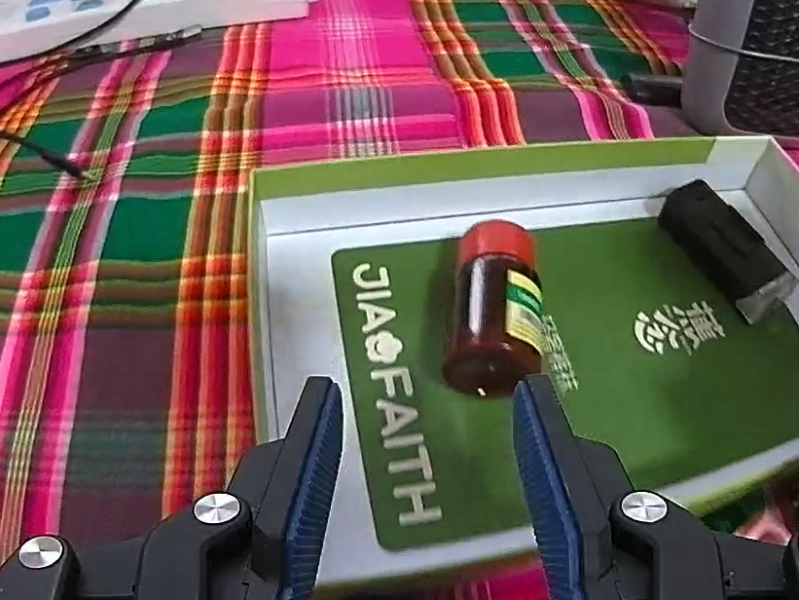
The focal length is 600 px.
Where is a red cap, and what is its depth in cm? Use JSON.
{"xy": [486, 238], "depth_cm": 19.8}
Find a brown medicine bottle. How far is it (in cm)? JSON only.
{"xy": [497, 313], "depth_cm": 17.6}
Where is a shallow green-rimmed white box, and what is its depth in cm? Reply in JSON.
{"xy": [329, 224], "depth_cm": 23.6}
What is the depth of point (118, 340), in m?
0.196
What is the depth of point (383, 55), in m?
0.349
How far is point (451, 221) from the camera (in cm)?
24.5
